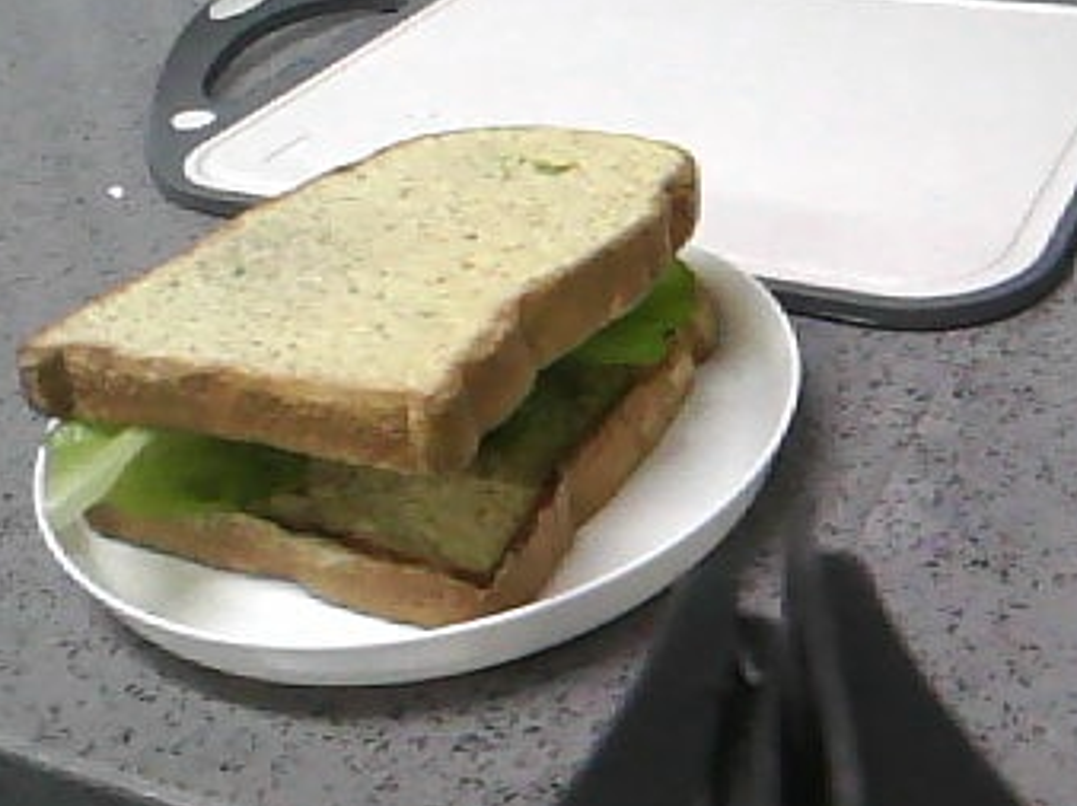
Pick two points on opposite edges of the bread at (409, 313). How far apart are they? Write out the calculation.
Physical size ≈ 13.4 cm
Opposite edges: (164, 425), (697, 183)
Size in pixels = √((697 − 164)² + (425 − 183)²) = 585 px
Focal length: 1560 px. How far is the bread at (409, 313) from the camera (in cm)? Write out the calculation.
Distance from the camera = focal length × physical size / size in pixels = 1560 × 13.4 / 585 = 35.7 cm
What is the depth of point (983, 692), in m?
0.318
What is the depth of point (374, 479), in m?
0.353
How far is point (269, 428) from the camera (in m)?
0.314
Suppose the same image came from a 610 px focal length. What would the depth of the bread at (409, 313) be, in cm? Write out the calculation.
Distance from the camera = focal length × physical size / size in pixels = 610 × 13.4 / 585 = 14.0 cm
